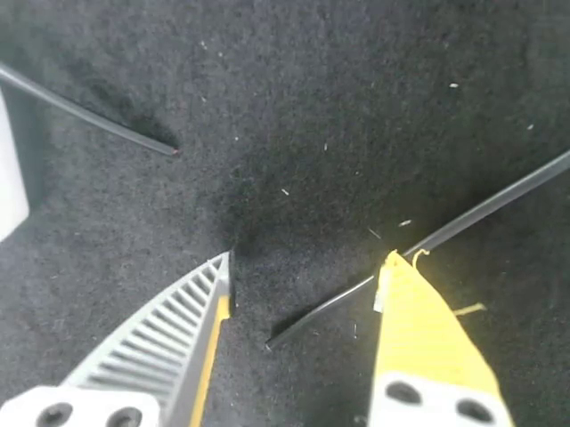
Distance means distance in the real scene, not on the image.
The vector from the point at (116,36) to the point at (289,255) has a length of eight centimetres.
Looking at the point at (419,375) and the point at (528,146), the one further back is the point at (528,146).
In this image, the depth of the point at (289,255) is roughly thirteen centimetres.
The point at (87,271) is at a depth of thirteen centimetres.
